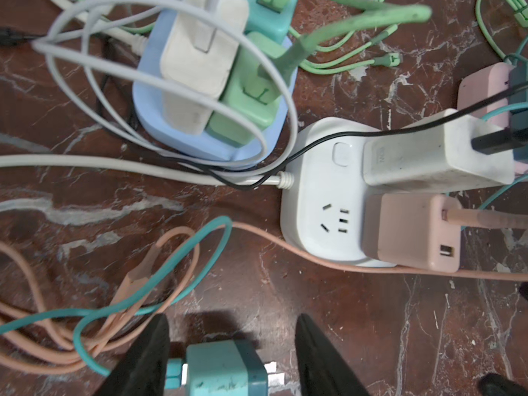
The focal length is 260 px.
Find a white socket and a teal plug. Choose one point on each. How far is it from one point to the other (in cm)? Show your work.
White socket: pixel (314, 201), depth ≈ 17.5 cm
Teal plug: pixel (225, 375), depth ≈ 14.2 cm
Difference in the image plane ≈ 10.7 cm
Depth difference = 17.5 - 14.2 = 3.3 cm
Straight-line distance = sqrt(difference in the image plane^2 + depth difference^2) = sqrt(10.7^2 + 3.3^2) = 11.2 cm
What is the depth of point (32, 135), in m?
0.160
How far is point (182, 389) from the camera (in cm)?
17.1
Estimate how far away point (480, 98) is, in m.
0.238
